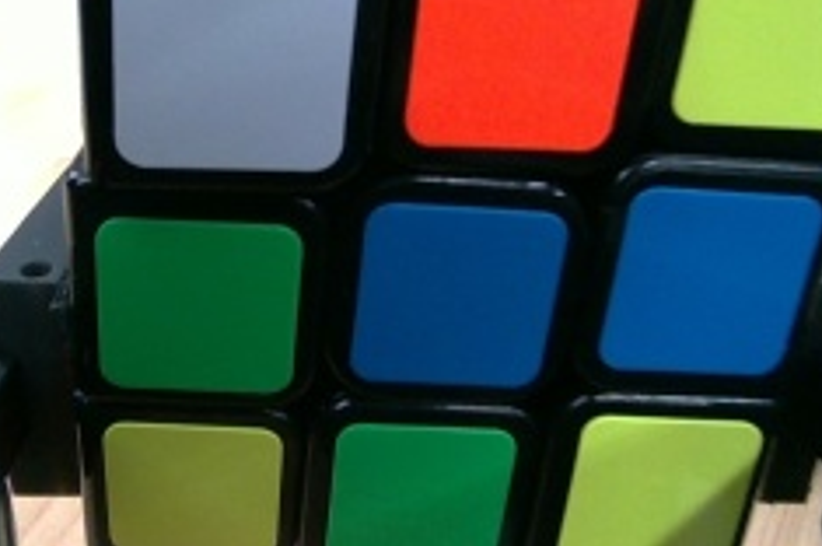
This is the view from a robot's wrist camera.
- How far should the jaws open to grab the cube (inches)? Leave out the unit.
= 0.7
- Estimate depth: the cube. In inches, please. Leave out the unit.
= 2.6
